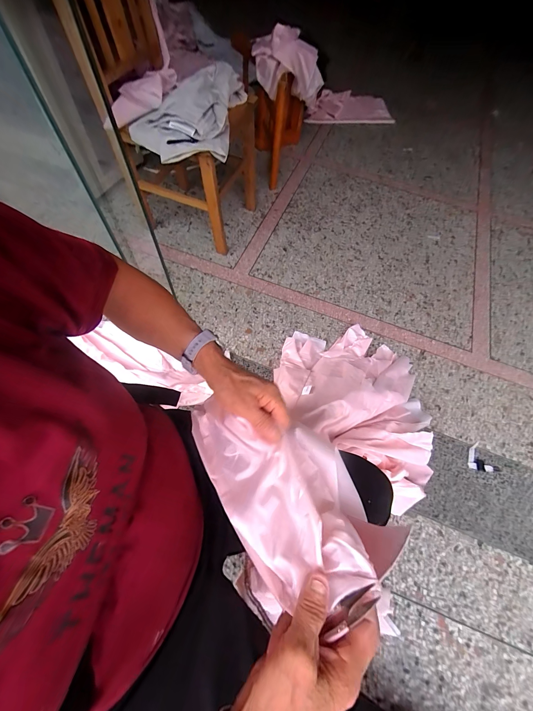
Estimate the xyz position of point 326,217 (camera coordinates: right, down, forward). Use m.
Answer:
(0.284, -0.651, 1.297)

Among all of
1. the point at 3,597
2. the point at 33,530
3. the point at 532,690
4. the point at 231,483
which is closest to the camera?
the point at 3,597

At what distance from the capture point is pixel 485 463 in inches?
33.28

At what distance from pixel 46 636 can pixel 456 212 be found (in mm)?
1784

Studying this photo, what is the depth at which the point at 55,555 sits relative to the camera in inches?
7.96

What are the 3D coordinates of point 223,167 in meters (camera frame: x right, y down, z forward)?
(-0.193, -0.848, 1.244)

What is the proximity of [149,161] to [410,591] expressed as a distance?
1874 mm

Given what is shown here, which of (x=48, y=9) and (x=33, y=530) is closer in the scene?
(x=33, y=530)

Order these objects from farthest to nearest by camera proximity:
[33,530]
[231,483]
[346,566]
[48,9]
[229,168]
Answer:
[229,168]
[48,9]
[231,483]
[346,566]
[33,530]

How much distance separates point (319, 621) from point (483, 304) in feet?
4.27

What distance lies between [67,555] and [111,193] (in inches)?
54.74

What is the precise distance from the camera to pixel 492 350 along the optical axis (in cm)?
102.8

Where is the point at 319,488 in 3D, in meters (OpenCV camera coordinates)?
(0.068, 0.168, 0.350)

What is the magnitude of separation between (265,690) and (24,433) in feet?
0.84

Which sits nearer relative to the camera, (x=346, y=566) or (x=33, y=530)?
(x=33, y=530)

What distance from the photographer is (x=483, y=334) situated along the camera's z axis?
1.06 m

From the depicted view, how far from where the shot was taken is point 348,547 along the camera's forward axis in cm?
27.5

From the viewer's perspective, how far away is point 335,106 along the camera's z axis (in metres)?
1.58

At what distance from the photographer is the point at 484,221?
51.70 inches

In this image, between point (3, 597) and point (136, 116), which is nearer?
point (3, 597)

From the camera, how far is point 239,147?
1116mm

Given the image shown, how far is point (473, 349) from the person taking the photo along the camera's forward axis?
3.392ft

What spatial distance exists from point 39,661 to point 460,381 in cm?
114.9
